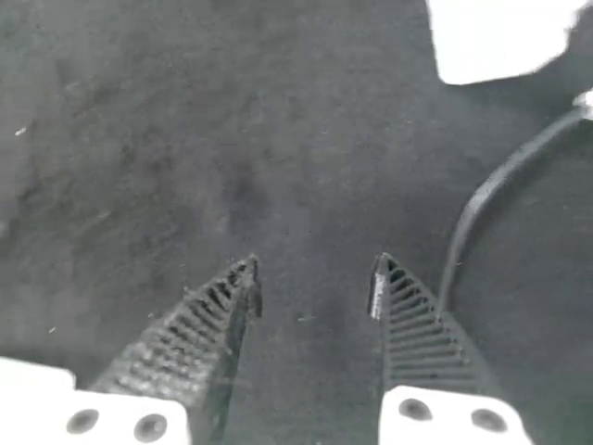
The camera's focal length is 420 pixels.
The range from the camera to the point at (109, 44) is six inches.
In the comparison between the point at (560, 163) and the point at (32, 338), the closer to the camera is the point at (560, 163).
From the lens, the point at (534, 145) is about five inches away.
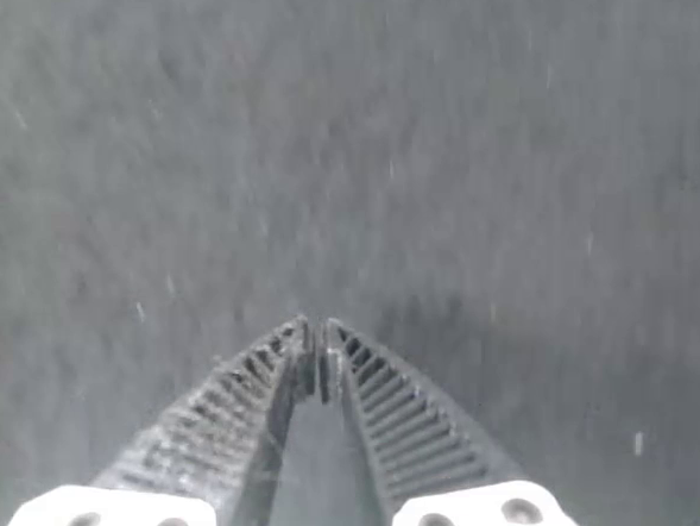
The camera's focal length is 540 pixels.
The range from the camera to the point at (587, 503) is five inches.
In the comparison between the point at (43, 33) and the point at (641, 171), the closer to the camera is the point at (641, 171).
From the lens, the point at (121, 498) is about three inches away.
